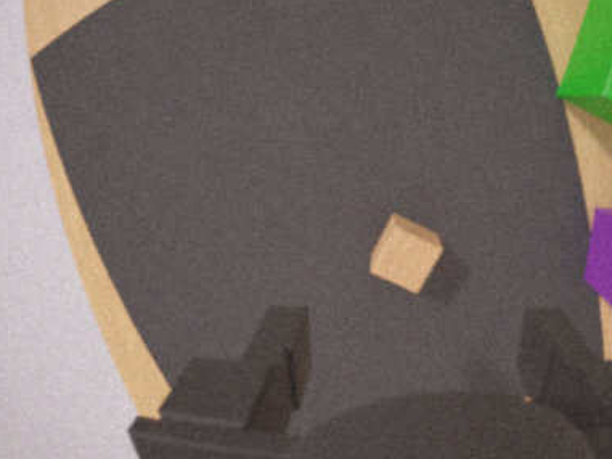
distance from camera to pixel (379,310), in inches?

9.2 in

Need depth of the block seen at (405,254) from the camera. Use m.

0.196 m

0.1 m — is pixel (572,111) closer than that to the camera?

no

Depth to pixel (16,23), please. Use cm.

89.0 cm

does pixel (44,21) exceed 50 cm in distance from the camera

no

